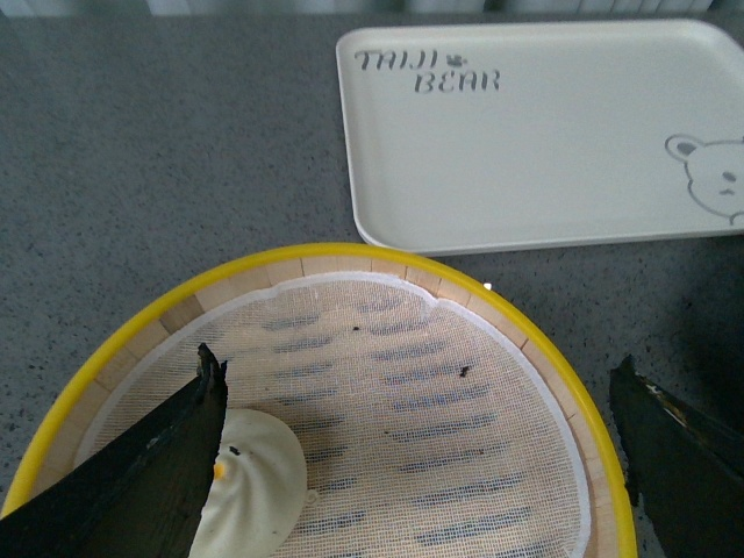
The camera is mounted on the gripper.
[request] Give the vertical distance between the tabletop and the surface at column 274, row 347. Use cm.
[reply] approx. 2.6 cm
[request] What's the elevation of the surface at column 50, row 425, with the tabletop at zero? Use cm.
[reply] approx. 6.1 cm
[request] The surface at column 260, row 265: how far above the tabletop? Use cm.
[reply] approx. 6.1 cm
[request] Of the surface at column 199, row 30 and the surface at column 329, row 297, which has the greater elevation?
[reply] the surface at column 329, row 297
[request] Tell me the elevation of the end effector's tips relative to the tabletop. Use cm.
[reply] approx. 13.6 cm
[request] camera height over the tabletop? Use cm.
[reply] approx. 23.2 cm
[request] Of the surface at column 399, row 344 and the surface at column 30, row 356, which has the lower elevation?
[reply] the surface at column 30, row 356
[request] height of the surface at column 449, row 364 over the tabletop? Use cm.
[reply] approx. 2.6 cm
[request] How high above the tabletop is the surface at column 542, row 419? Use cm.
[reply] approx. 3.7 cm
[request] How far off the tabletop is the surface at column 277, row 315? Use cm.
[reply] approx. 3.2 cm
